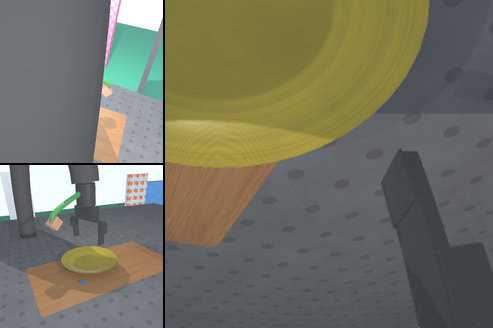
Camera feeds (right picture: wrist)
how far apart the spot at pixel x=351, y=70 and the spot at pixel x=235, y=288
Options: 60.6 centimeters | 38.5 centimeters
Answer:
38.5 centimeters
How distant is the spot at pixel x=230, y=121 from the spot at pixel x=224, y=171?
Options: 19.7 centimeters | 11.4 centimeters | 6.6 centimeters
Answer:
6.6 centimeters
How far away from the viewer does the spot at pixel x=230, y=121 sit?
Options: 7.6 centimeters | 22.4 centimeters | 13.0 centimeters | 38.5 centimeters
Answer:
22.4 centimeters
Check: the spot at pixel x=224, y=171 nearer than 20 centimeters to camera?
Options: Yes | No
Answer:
No
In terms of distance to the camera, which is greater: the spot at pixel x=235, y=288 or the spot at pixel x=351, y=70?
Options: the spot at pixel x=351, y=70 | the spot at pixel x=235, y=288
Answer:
the spot at pixel x=235, y=288
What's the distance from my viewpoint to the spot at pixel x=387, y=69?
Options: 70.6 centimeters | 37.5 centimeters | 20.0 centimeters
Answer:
20.0 centimeters
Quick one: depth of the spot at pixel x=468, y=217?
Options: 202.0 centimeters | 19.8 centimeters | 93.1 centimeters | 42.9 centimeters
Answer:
42.9 centimeters
